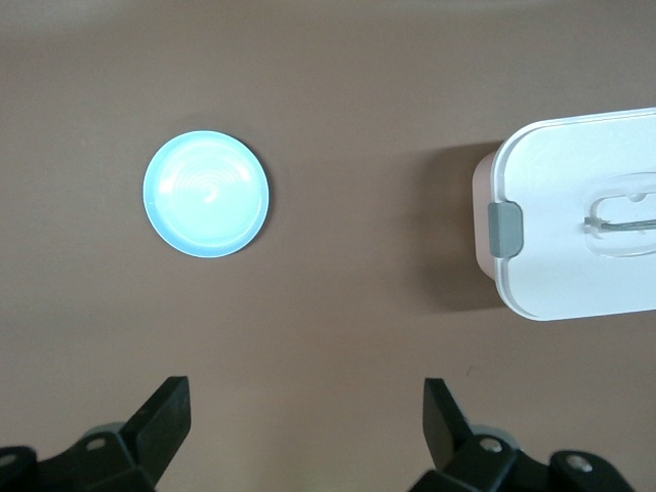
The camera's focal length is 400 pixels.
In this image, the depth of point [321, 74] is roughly 22.7in.
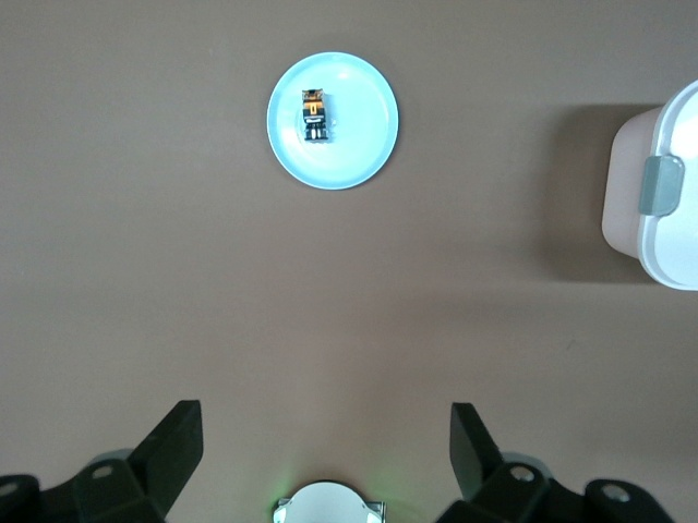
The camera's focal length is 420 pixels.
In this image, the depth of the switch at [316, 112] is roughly 22.6in.
